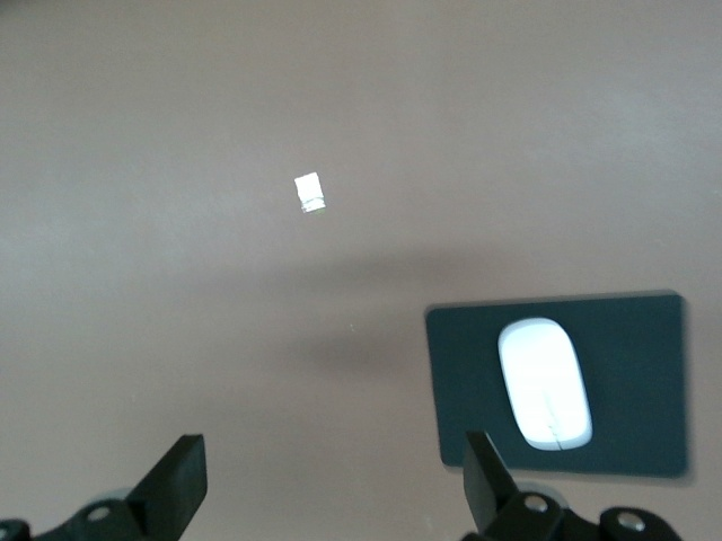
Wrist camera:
the depth at the point at 612,409? Answer: about 368 millimeters
How far is the point at 205,499 from where the picture was taken? Answer: about 532 millimeters
From the camera's point of view, which is nearer: the point at 520,317 or the point at 328,339? Answer: the point at 520,317
Distance of the point at 196,467 from the lens? Answer: about 143 millimeters
Estimate, in the real 3D scene, the distance from the point at 205,499 to the point at 520,317. Answer: about 435 millimeters
Along the camera's viewing axis, how much farther is the point at 299,511 than the point at 538,140? Answer: about 146 millimeters
How far would I have to move to get from the point at 328,339 to the point at 538,140 in a straight line? Answer: about 262 millimeters
